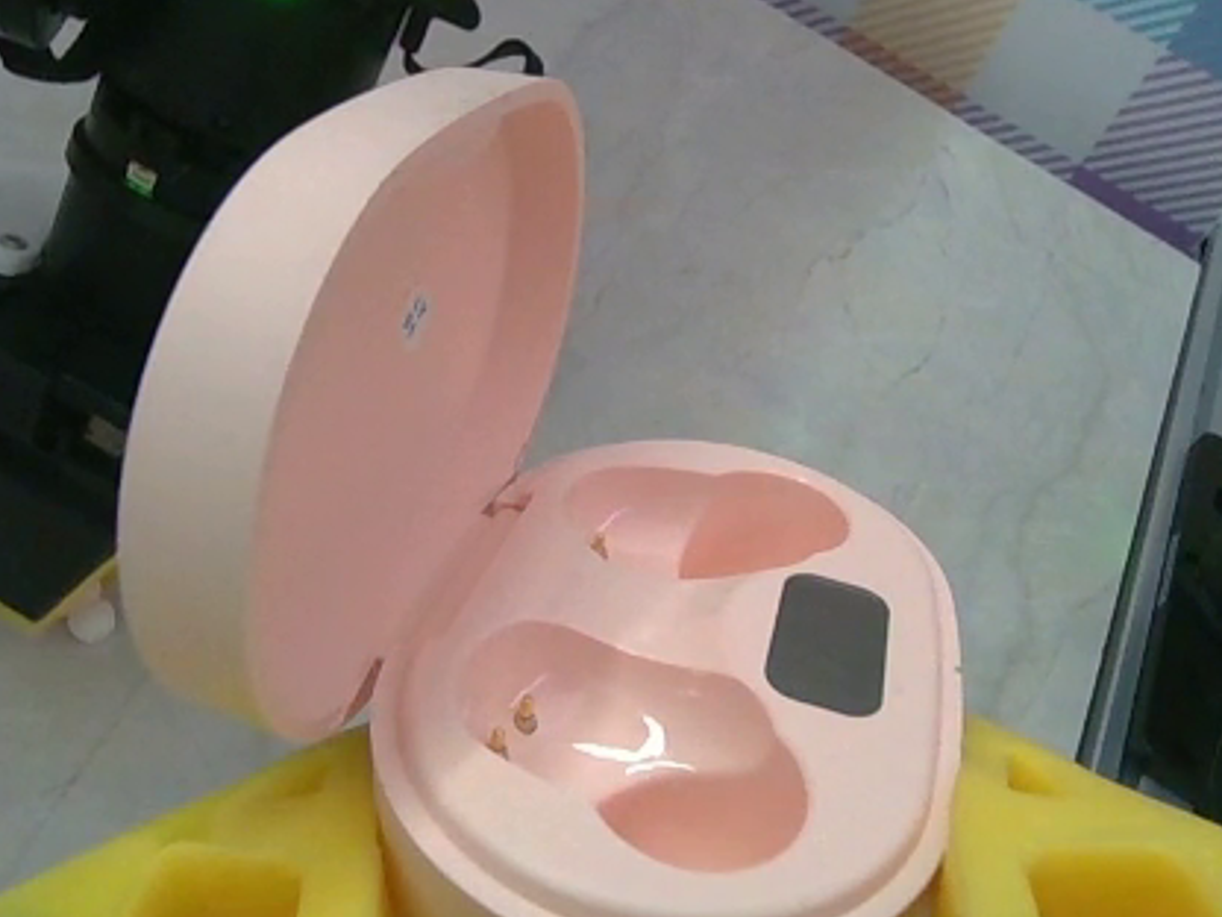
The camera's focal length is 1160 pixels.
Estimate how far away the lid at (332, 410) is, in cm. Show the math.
Physical size ≈ 4.5 cm
Opposite edges: (215, 704), (468, 71)
Apparent size = √((468 − 215)² + (704 − 71)²) = 682 px
Depth = focal length × physical size / apparent size = 1160 × 4.5 / 682 = 7.7 cm
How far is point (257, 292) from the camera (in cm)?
6.0
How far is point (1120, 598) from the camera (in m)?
0.47
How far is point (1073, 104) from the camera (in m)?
0.72
